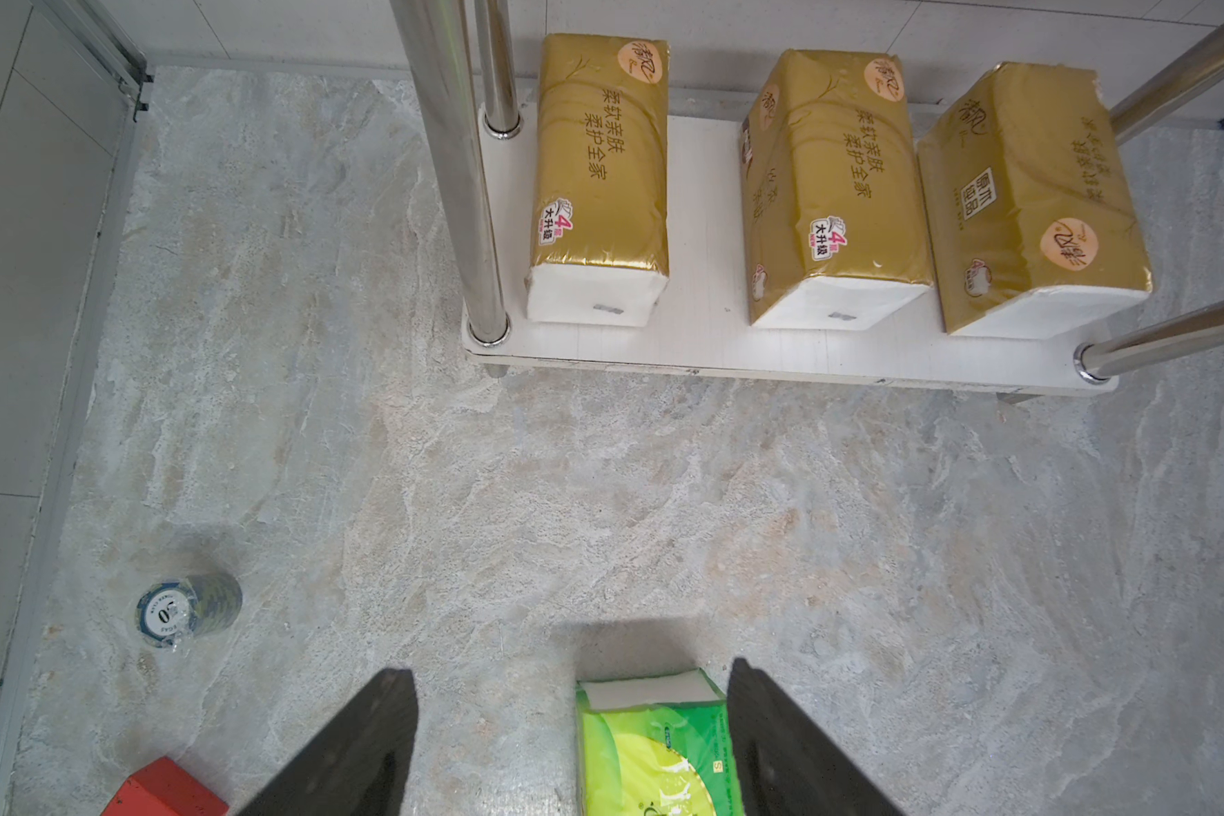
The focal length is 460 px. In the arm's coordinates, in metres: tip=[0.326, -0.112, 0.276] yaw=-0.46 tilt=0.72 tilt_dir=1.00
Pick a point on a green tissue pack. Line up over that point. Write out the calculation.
Green tissue pack: at (655, 734)
Going straight down, the gripper lands at: (542, 581)
Offset right in the picture ≈ 0.066 m
Offset up in the picture ≈ -0.078 m
Picture right, in the arm's axes = (cos(yaw), sin(yaw)) = (cos(-0.46), sin(-0.46)) = (0.896, -0.444)
Picture up, in the arm's axes = (-sin(yaw), cos(yaw)) = (0.444, 0.896)
Move = offset right × picture right + offset up × picture up = 0.066 × (0.896, -0.444) + (-0.078) × (0.444, 0.896) = (0.025, -0.099) m
Target = tip + move = (0.326, -0.112) + (0.025, -0.099) = (0.351, -0.211) m
Distance to move = √(0.025² + (-0.099)²) = 0.102 m
Lined up to begin with (within 0.02 m)? 0.102 ≥ 0.02, so no
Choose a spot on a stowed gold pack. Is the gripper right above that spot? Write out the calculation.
Stowed gold pack: at (600, 204)
Going straight down, the gripper lands at: (542, 581)
Offset right in the picture ≈ 0.026 m
Offset up in the picture ≈ 0.198 m
Picture right, in the arm's axes = (cos(yaw), sin(yaw)) = (cos(-0.46), sin(-0.46)) = (0.896, -0.444)
Picture up, in the arm's axes = (-sin(yaw), cos(yaw)) = (0.444, 0.896)
Move = offset right × picture right + offset up × picture up = 0.026 × (0.896, -0.444) + 0.198 × (0.444, 0.896) = (0.111, 0.166) m
Target = tip + move = (0.326, -0.112) + (0.111, 0.166) = (0.437, 0.054) m
Distance to move = √(0.111² + 0.166²) = 0.200 m
Lined up (within 0.02 m)? 0.200 ≥ 0.02, so no
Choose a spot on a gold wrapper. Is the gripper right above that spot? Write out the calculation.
Gold wrapper: at (1028, 199)
Going straight down, the gripper lands at: (542, 581)
Offset right in the picture ≈ 0.292 m
Offset up in the picture ≈ 0.217 m
Picture right, in the arm's axes = (cos(yaw), sin(yaw)) = (cos(-0.46), sin(-0.46)) = (0.896, -0.444)
Picture up, in the arm's axes = (-sin(yaw), cos(yaw)) = (0.444, 0.896)
Move = offset right × picture right + offset up × picture up = 0.292 × (0.896, -0.444) + 0.217 × (0.444, 0.896) = (0.358, 0.065) m
Target = tip + move = (0.326, -0.112) + (0.358, 0.065) = (0.684, -0.047) m
Distance to move = √(0.358² + 0.065²) = 0.364 m
Lined up (within 0.02 m)? 0.364 ≥ 0.02, so no
